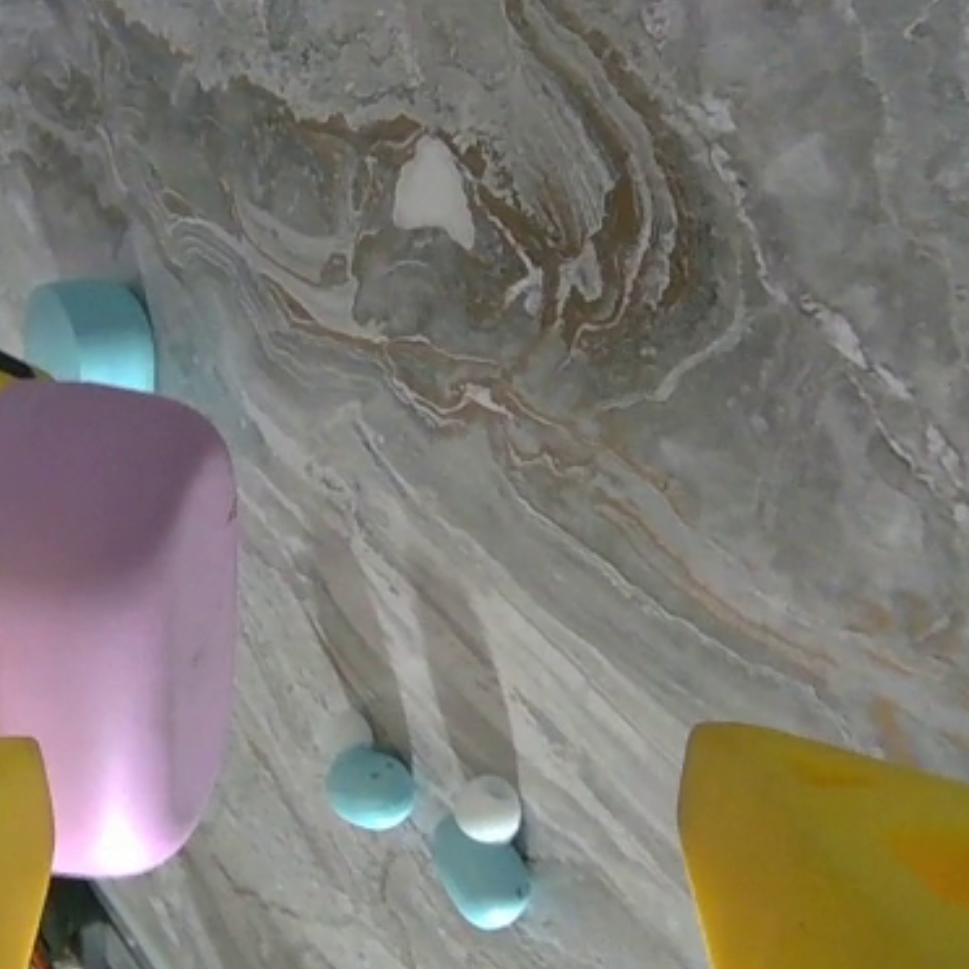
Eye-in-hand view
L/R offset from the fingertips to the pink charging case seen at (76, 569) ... 1.1 in to the left
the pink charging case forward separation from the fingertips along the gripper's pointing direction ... 0.5 in
